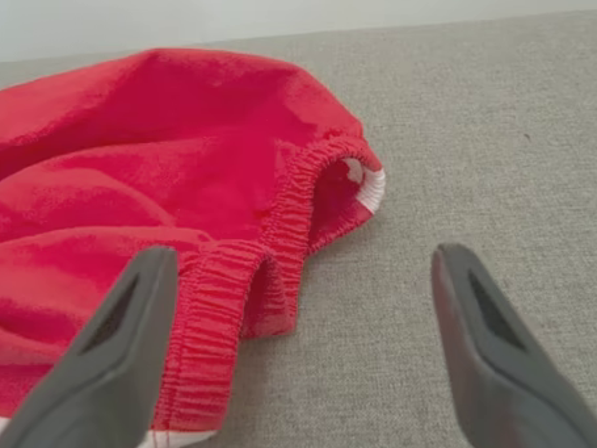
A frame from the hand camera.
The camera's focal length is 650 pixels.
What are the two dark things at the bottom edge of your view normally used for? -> They look like your gripper's fingers, which are used for grasping and holding things.
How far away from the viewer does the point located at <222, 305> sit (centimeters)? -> 16.8
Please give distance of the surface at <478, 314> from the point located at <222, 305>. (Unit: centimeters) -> 9.1
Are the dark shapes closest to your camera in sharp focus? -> No, they are blurry, while the things behind them are much sharper.
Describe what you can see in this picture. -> A crumpled red piece of fabric with ribbed edges and some white showing lies on a flat grey surface, with two dark, blurry gripper fingers in front.
